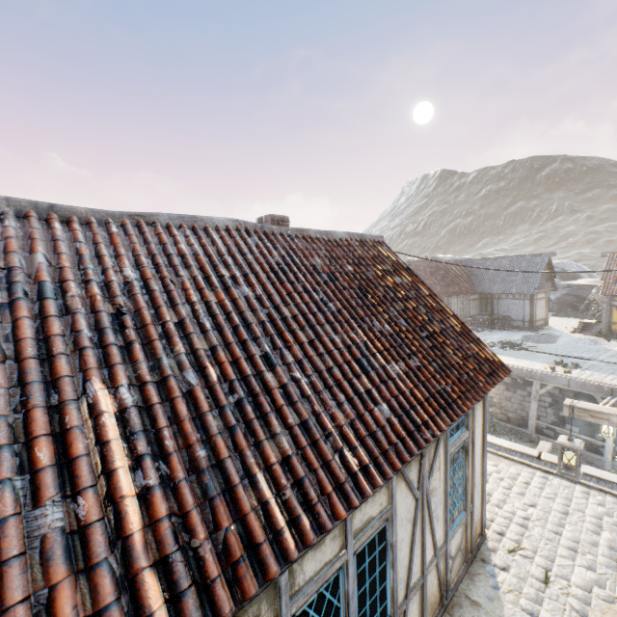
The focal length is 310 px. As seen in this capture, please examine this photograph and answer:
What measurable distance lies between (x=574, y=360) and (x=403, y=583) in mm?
18387

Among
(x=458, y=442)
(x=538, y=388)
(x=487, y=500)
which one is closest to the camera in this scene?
(x=458, y=442)

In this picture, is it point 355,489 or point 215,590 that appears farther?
point 355,489

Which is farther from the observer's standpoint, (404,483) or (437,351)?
(437,351)

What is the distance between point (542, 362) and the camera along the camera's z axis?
16.5 m

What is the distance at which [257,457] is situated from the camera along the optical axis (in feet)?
9.04

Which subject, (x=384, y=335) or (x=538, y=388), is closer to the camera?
(x=384, y=335)

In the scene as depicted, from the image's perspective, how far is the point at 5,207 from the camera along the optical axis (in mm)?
3289

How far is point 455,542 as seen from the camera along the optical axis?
4.91 m

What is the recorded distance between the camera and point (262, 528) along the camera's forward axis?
2.38 metres

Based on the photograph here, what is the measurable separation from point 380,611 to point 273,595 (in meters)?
1.93

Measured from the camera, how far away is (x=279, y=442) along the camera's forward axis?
2.91 m

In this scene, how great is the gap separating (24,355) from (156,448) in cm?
126

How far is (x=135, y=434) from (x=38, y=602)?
0.96 meters

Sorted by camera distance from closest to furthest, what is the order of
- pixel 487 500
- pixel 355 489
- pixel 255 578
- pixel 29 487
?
pixel 29 487 → pixel 255 578 → pixel 355 489 → pixel 487 500

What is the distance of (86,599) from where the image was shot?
1.75 metres

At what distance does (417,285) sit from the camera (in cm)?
709

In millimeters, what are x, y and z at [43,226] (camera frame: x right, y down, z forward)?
(-2949, -918, 3438)

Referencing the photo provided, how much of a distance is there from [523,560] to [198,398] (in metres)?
6.48

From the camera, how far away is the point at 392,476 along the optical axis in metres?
3.40

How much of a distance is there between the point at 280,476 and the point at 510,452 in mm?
8548

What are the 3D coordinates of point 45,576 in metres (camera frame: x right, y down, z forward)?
(-1.47, 1.51, 1.73)

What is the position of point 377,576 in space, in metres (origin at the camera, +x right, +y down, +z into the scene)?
(0.75, 2.92, 3.37)
